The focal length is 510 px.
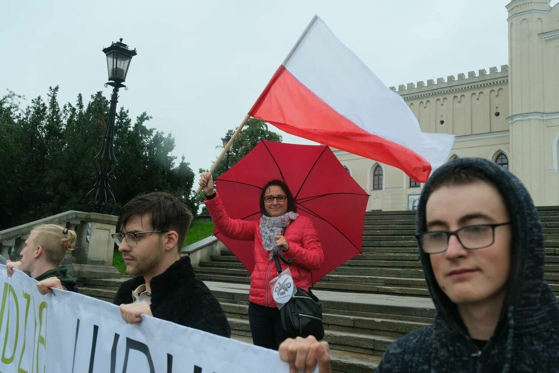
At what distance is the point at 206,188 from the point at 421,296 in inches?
256

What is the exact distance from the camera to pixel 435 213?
139cm

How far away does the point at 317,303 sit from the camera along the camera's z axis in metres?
3.69

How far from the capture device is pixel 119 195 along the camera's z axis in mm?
22391

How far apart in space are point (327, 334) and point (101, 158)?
641 cm

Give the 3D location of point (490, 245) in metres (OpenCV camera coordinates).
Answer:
(0.53, 0.15, 1.29)

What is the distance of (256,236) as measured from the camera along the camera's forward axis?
409 centimetres

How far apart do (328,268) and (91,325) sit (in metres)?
2.32

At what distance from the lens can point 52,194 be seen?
19.7 metres

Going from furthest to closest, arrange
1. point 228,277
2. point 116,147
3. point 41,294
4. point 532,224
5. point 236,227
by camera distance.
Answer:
1. point 116,147
2. point 228,277
3. point 236,227
4. point 41,294
5. point 532,224

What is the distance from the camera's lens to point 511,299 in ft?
4.08

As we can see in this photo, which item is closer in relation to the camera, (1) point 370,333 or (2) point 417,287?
(1) point 370,333

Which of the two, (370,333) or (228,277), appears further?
(228,277)

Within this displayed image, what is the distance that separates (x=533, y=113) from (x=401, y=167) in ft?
111

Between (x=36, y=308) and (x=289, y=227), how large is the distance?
1.84 meters

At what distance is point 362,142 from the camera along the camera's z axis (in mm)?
4383

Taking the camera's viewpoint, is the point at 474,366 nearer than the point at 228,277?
Yes

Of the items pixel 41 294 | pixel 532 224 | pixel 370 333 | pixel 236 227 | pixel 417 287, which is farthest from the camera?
pixel 417 287

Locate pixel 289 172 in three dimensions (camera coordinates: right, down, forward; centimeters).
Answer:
(9, -13, 475)

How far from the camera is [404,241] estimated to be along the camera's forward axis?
14766 mm

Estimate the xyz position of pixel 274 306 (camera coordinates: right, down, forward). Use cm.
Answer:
(-3, 87, 372)

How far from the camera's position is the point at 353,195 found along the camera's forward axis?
15.8ft

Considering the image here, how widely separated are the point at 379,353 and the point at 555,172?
103ft
